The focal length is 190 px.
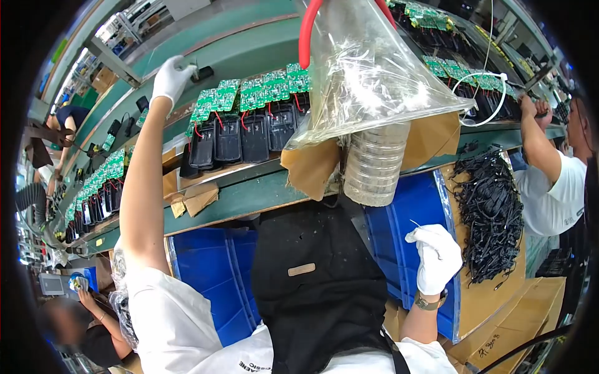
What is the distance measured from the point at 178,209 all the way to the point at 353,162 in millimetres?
368

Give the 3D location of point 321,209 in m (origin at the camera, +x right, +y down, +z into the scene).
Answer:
(0.036, 0.027, 0.519)

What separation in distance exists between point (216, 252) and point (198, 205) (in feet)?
1.054

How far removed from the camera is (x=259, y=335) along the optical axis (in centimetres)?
26.2

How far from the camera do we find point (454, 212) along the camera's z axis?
343 mm

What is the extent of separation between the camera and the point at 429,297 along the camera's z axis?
0.254m

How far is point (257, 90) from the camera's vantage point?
0.245 meters

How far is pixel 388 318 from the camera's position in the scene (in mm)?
767

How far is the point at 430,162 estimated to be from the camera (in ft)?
1.155

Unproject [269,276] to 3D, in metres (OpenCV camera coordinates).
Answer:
(-0.090, 0.178, 0.407)

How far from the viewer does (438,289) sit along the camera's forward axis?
0.748 ft

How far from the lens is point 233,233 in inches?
30.05

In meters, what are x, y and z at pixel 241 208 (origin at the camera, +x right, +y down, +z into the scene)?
(-0.127, 0.018, 0.348)

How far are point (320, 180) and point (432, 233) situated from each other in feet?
0.644

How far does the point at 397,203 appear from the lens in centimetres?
63.8
